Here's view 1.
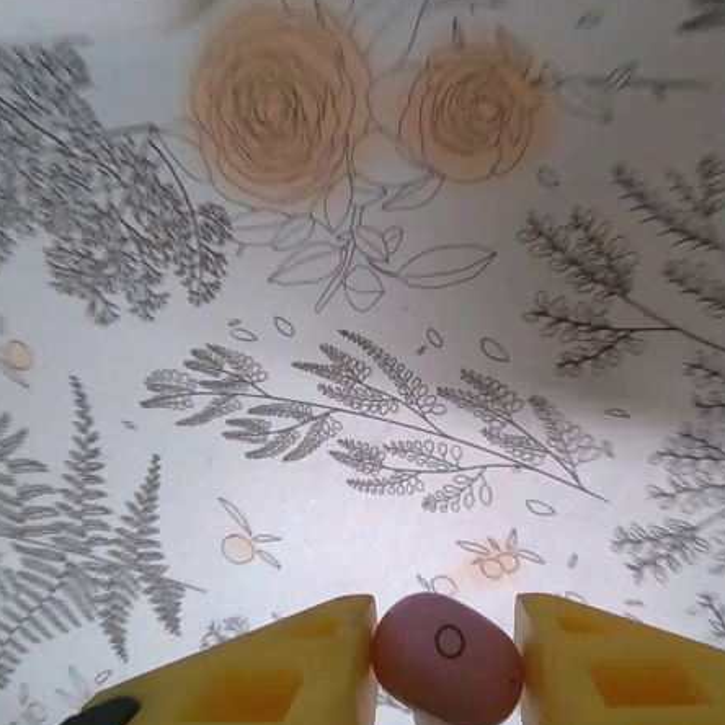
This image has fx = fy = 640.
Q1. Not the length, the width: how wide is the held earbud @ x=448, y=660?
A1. 2.1 centimetres.

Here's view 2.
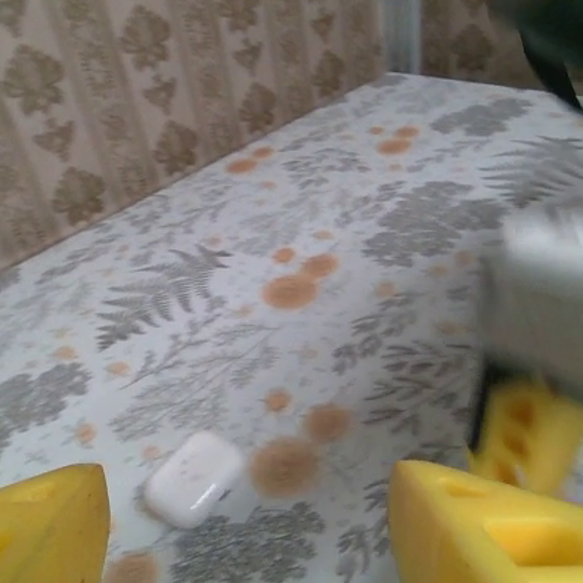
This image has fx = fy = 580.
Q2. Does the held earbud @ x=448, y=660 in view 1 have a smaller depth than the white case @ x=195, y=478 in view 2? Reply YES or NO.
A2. YES.

